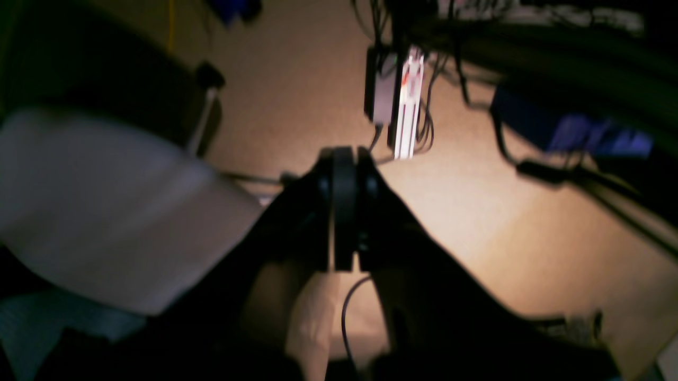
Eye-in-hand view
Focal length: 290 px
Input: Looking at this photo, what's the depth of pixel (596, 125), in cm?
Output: Approx. 22.8 centimetres.
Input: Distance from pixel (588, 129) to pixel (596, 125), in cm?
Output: Approx. 0.6 centimetres.
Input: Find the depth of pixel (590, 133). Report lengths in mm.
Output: Approx. 232 millimetres.
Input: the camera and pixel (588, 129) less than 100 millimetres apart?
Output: No.
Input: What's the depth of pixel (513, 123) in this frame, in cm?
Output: Approx. 29.4 centimetres.
